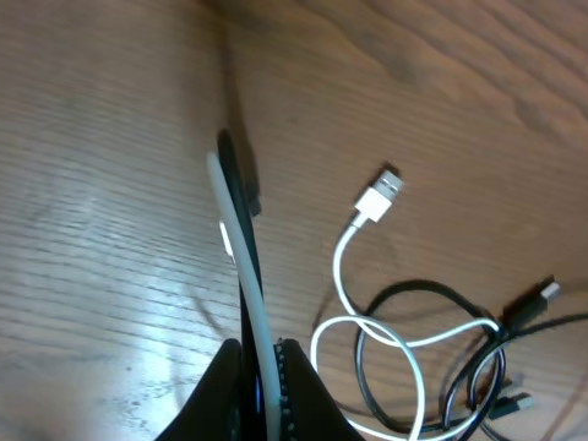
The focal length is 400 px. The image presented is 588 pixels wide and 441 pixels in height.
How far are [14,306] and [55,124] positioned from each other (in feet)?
0.313

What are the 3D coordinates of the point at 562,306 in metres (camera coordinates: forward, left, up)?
(0.286, -0.183, -0.059)

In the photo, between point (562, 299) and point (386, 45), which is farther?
point (562, 299)

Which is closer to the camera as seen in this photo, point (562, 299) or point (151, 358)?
point (151, 358)

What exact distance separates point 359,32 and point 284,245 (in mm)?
113

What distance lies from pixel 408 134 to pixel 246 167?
0.289 ft

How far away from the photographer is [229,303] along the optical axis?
219 mm

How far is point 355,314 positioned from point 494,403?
0.444ft

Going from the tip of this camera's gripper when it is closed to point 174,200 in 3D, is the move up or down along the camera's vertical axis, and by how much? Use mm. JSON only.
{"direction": "up", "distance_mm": 44}

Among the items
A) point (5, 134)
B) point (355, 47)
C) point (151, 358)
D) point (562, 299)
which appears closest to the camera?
point (5, 134)

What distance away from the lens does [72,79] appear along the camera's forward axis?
0.166 m

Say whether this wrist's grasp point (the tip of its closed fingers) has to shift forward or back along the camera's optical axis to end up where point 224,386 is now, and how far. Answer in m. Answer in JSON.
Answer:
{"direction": "back", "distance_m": 0.026}

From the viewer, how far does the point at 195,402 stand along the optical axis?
6.3cm

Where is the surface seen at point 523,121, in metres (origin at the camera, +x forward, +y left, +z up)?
(0.232, -0.128, 0.055)

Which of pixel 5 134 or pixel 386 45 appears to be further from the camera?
pixel 386 45

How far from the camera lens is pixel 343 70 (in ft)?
0.646

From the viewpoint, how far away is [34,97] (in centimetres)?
16.4

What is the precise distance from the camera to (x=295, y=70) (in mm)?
191

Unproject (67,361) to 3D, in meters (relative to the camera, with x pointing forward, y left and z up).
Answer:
(0.205, 0.123, -0.077)

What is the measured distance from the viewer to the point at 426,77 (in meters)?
0.209

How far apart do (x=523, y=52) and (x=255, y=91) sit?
0.146 meters

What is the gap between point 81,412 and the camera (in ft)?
0.709

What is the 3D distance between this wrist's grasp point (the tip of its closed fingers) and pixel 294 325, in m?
0.143

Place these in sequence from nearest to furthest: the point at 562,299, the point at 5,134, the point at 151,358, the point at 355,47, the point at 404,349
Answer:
the point at 5,134 → the point at 355,47 → the point at 151,358 → the point at 404,349 → the point at 562,299

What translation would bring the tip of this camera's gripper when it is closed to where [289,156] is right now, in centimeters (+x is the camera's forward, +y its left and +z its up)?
(10.8, -0.6, 6.7)

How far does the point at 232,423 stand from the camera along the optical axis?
66 millimetres

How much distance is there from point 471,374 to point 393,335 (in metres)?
0.073
